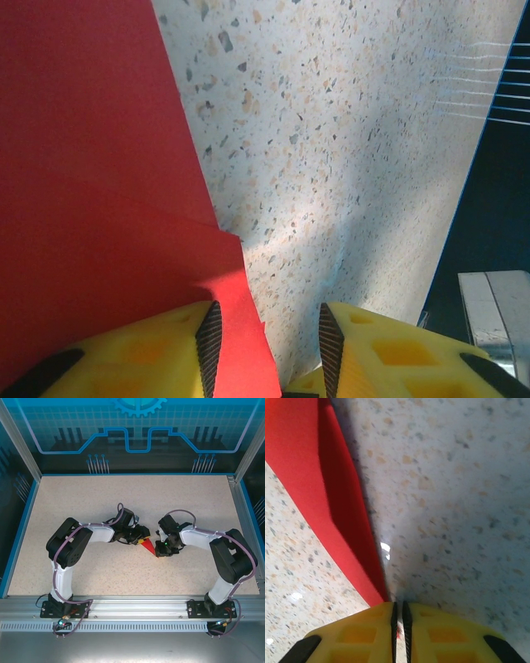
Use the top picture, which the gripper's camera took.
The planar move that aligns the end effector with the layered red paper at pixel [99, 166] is 1 inch to the left and 2 inches up.
